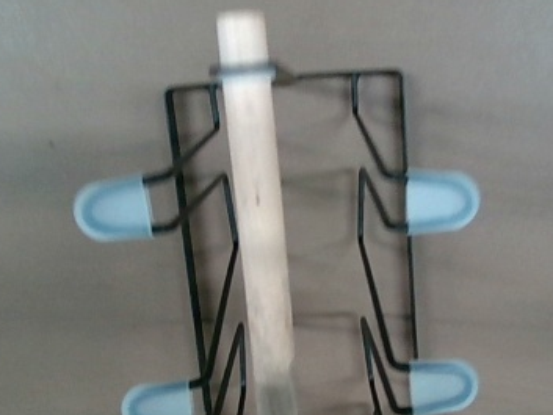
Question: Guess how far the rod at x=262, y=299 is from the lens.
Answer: 17.9 cm

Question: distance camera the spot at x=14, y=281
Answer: 37.6 cm

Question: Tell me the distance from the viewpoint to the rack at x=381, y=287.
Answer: 35.7 cm

